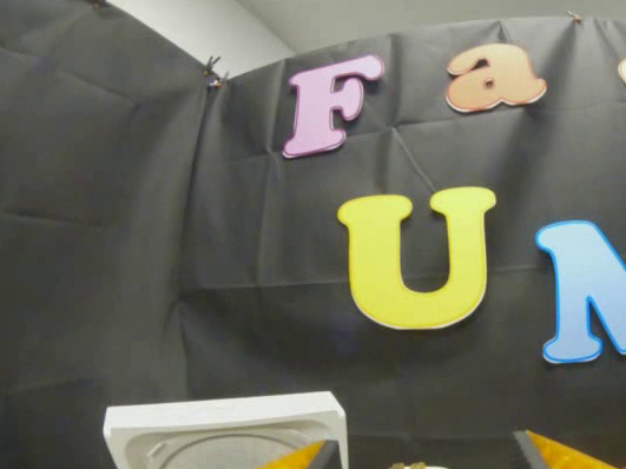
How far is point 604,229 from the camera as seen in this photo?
22.75 inches

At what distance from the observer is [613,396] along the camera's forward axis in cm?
49.5

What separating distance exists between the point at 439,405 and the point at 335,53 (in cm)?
113.7

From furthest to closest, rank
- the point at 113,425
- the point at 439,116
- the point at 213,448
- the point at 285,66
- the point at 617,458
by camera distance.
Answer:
the point at 285,66 > the point at 439,116 > the point at 617,458 > the point at 213,448 > the point at 113,425

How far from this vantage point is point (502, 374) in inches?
24.64

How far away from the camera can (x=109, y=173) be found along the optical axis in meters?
0.891

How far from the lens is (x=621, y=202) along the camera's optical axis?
565 millimetres

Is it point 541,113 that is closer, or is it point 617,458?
point 617,458

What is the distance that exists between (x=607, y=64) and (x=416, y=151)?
565 mm

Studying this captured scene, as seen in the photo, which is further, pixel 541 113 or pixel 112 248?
pixel 112 248

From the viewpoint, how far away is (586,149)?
0.629 meters

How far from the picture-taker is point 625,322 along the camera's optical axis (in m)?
0.510

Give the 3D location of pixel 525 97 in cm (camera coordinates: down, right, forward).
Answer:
(-39.4, 47.1, 74.1)

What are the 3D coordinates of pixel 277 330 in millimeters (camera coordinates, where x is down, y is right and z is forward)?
(259, -93, 888)

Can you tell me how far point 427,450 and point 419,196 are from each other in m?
0.655

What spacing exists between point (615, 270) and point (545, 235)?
16.8 cm

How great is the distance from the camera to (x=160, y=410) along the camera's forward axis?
31.7 centimetres

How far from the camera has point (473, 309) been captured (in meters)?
0.688

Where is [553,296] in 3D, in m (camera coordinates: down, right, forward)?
(0.129, 0.460, 0.608)

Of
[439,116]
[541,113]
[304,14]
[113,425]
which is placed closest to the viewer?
[113,425]

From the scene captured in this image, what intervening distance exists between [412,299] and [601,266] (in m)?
0.404

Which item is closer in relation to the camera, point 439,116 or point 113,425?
point 113,425

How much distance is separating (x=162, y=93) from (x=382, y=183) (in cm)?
78.4
